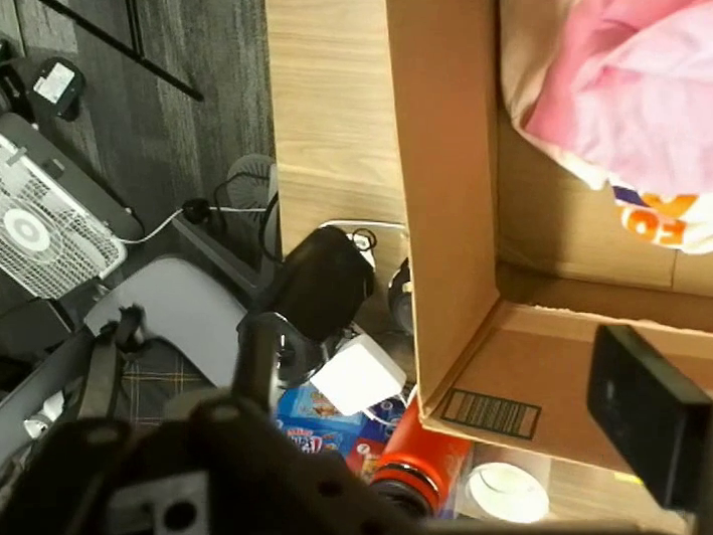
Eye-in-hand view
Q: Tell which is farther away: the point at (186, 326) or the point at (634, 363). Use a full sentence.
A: Of the pair the point at (186, 326) and the point at (634, 363), the one farther out is the point at (186, 326).
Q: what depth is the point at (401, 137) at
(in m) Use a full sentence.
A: The camera sees the point at (401, 137) at a depth of 0.49 metres.
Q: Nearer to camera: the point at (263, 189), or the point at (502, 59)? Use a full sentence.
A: In the comparison between the point at (263, 189) and the point at (502, 59), the closer to the camera is the point at (502, 59).
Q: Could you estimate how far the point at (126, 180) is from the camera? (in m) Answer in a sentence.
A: The camera's distance to the point at (126, 180) comes out to 2.08 metres.
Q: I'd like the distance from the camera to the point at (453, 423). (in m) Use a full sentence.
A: From the viewpoint of this photo, the point at (453, 423) is 0.59 metres away.
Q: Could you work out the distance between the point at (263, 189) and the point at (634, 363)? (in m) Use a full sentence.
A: Taking depth into account, the point at (263, 189) and the point at (634, 363) are 1.77 metres apart.
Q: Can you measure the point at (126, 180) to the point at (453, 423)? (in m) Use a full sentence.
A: The direct distance between the point at (126, 180) and the point at (453, 423) works out to 1.71 metres.
